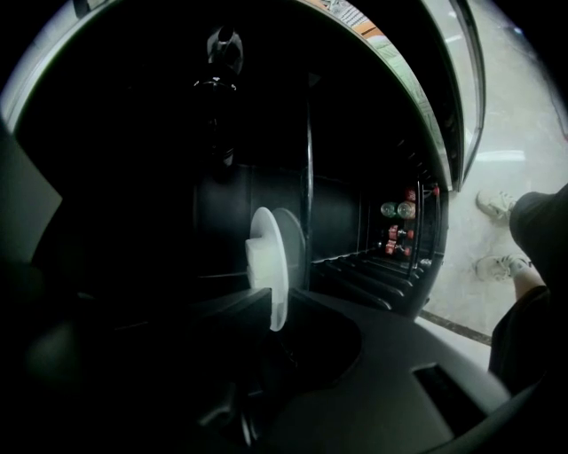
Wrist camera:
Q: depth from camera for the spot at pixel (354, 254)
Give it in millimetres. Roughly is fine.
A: Around 487mm.
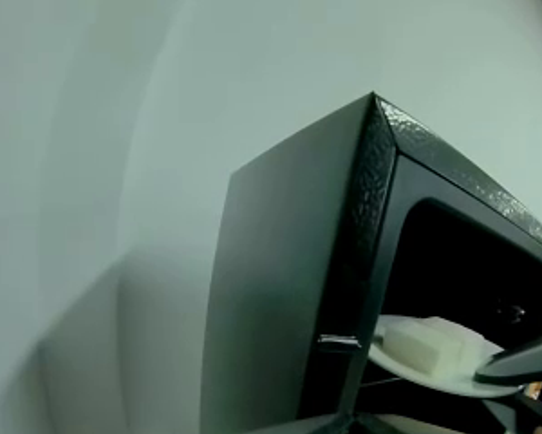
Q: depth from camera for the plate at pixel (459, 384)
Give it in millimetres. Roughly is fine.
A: Around 119mm.
